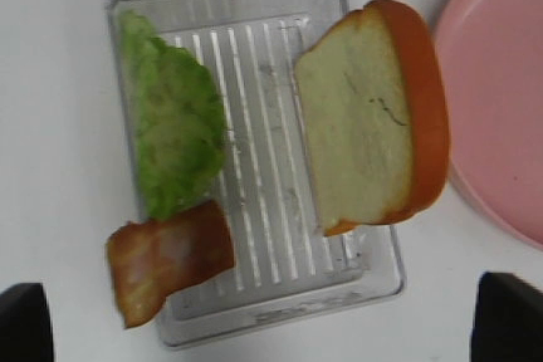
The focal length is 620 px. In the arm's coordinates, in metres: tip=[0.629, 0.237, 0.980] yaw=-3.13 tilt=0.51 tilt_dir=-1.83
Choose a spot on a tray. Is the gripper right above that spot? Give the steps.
Tray: at (249, 16)
Where the gripper would land: (187, 264)
Offset right in the picture ≈ 0.036 m
Offset up in the picture ≈ 0.154 m
Picture right, in the arm's axes = (cos(yaw), sin(yaw)) = (cos(-3.13), sin(-3.13)) = (-1.000, -0.012)
Picture up, in the arm's axes = (-sin(yaw), cos(yaw)) = (0.012, -1.000)
Move = offset right * picture right + offset up * picture up = 0.036 * (-1.000, -0.012) + 0.154 * (0.012, -1.000) = (-0.034, -0.154) m
Target = tip + move = (0.629, 0.237) + (-0.034, -0.154) = (0.595, 0.083) m
Distance to move = sqrt((-0.034)^2 + (-0.154)^2) = 0.158 m
Lined up (within 0.02 m)? 0.158 >= 0.02, so no
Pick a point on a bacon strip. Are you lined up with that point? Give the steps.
Bacon strip: at (140, 245)
Where the gripper would land: (187, 264)
Offset right in the picture ≈ -0.026 m
Offset up in the picture ≈ 0.011 m
Picture right, in the arm's axes = (cos(yaw), sin(yaw)) = (cos(-3.13), sin(-3.13)) = (-1.000, -0.012)
Picture up, in the arm's axes = (-sin(yaw), cos(yaw)) = (0.012, -1.000)
Move = offset right * picture right + offset up * picture up = -0.026 * (-1.000, -0.012) + 0.011 * (0.012, -1.000) = (0.026, -0.011) m
Target = tip + move = (0.629, 0.237) + (0.026, -0.011) = (0.655, 0.226) m
Distance to move = sqrt(0.026^2 + (-0.011)^2) = 0.028 m
Lined up (within 0.02 m)? 0.028 >= 0.02, so no
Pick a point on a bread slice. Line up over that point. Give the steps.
Bread slice: at (368, 79)
Where the gripper would land: (187, 264)
Offset right in the picture ≈ 0.075 m
Offset up in the picture ≈ 0.088 m
Picture right, in the arm's axes = (cos(yaw), sin(yaw)) = (cos(-3.13), sin(-3.13)) = (-1.000, -0.012)
Picture up, in the arm's axes = (-sin(yaw), cos(yaw)) = (0.012, -1.000)
Move = offset right * picture right + offset up * picture up = 0.075 * (-1.000, -0.012) + 0.088 * (0.012, -1.000) = (-0.074, -0.089) m
Target = tip + move = (0.629, 0.237) + (-0.074, -0.089) = (0.555, 0.148) m
Distance to move = sqrt((-0.074)^2 + (-0.089)^2) = 0.116 m
Lined up before the move (within 0.02 m)? 0.116 >= 0.02, so no
